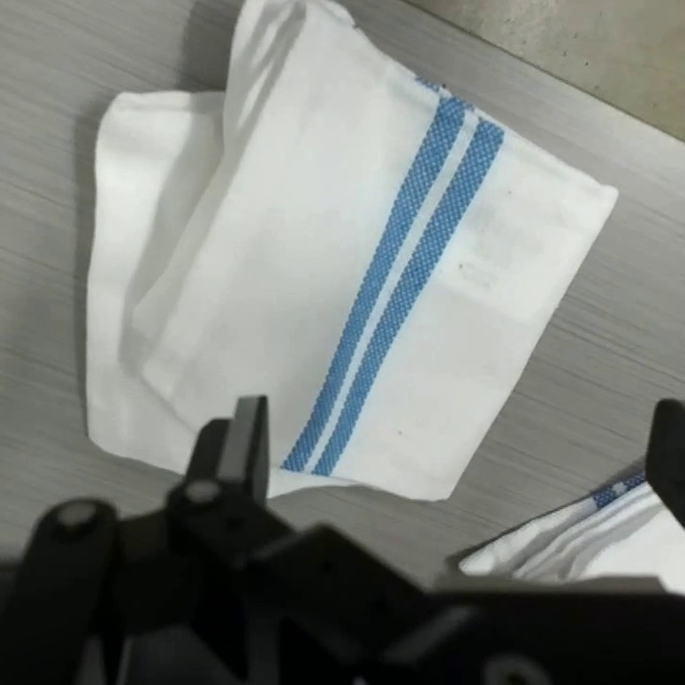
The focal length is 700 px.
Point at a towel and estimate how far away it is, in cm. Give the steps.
Pixel: (343, 241)
Edge pixels: (96, 159), (513, 387)
Size in pixels = sqrt((513 - 96)^2 + (387 - 159)^2) = 475 px
Actual size: about 18.0 cm
Distance = focal length * actual size / size in pixels = 700 * 18.0 / 475 = 26.5 cm
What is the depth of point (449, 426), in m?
0.29
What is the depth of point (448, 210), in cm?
24.6
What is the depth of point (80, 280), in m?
0.27
